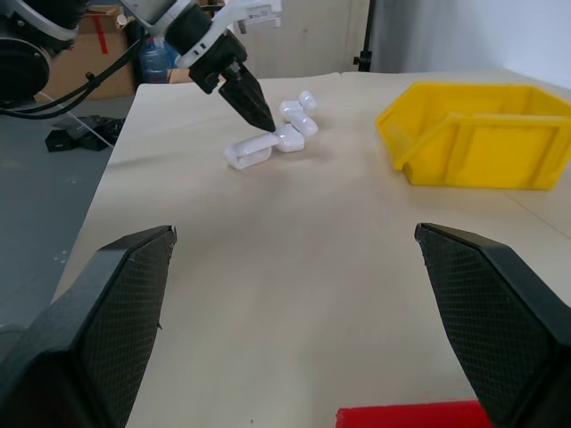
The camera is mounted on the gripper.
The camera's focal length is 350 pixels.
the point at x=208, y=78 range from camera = 36.0 centimetres
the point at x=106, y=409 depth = 6.1 centimetres
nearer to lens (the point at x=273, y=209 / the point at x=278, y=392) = the point at x=278, y=392
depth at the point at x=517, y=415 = 6.3 centimetres
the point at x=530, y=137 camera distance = 33.4 centimetres
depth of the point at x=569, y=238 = 30.3 centimetres
